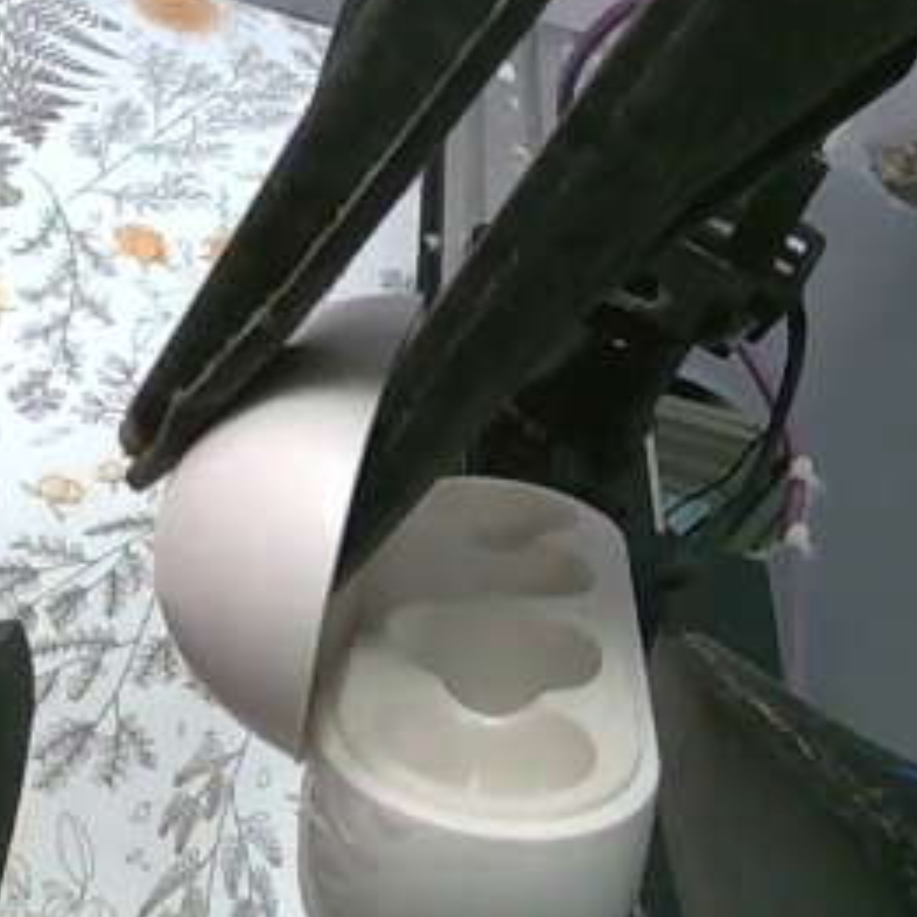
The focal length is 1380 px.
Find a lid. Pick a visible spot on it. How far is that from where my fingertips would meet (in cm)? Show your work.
Where the fingertips would meet: at (337, 658), depth ≈ 14.9 cm
Lid: at (257, 498), depth ≈ 8.7 cm
Forward = object depth - fingertip depth = 8.7 - 14.9 = -6.2 cm
Right of the fingertips ≈ -0.5 cm
Down from the fingertips ≈ -1.8 cm
Total distance = √(forward² + right² + down²) = √((-6.2)² + (-0.5)² + (-1.8)²) = 6.5 cm
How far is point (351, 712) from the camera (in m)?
0.09
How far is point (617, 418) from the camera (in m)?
0.49
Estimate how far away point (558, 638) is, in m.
0.11
